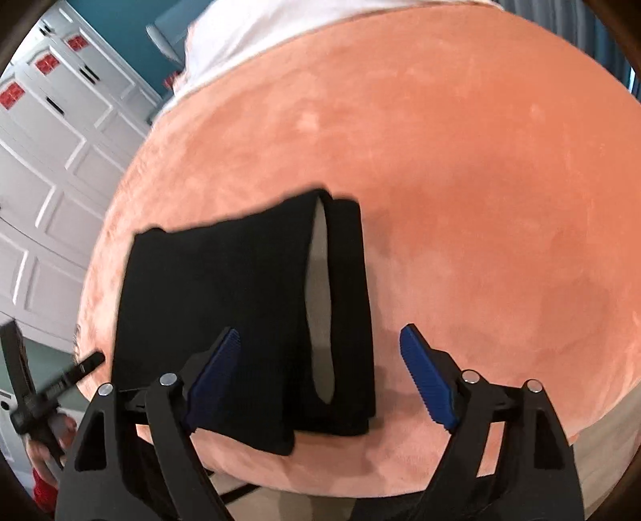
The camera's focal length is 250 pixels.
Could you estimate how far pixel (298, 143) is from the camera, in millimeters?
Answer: Looks like 296 mm.
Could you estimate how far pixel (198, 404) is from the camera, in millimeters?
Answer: Looks like 64 mm.
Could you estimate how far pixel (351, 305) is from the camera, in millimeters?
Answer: Looks like 175 mm.
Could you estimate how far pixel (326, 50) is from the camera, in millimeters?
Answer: Looks like 443 mm.
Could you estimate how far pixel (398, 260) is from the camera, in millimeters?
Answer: Looks like 182 mm.
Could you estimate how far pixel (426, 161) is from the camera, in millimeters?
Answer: Looks like 208 mm.
